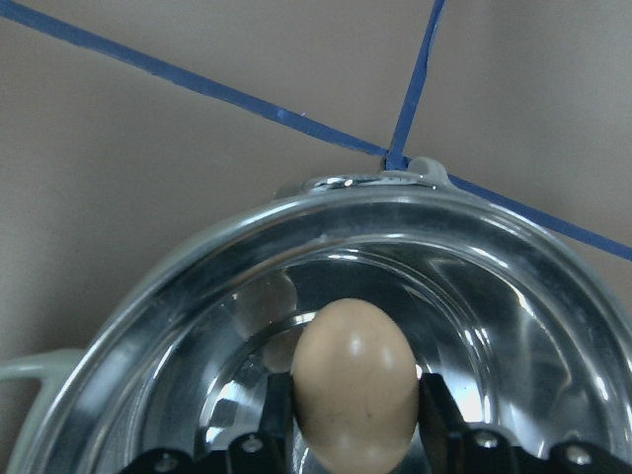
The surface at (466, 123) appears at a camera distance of 31.5 centimeters.
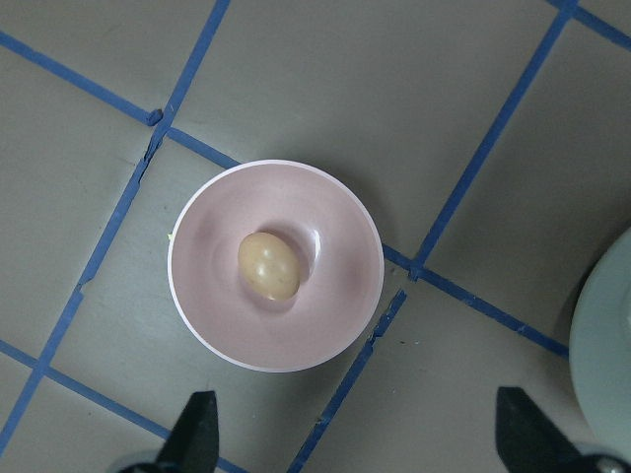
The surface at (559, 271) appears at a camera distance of 38.4 centimeters.
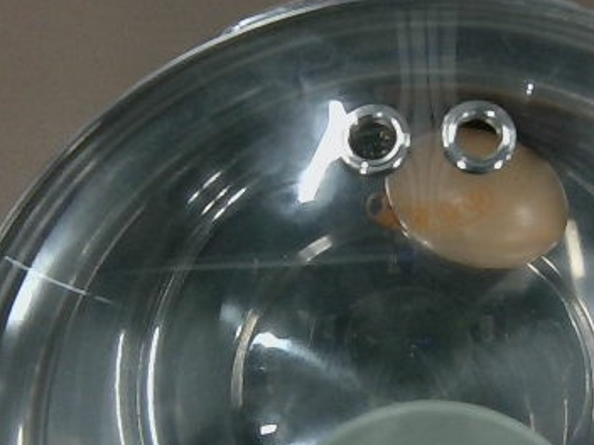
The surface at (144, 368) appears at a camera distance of 26.4 centimeters.
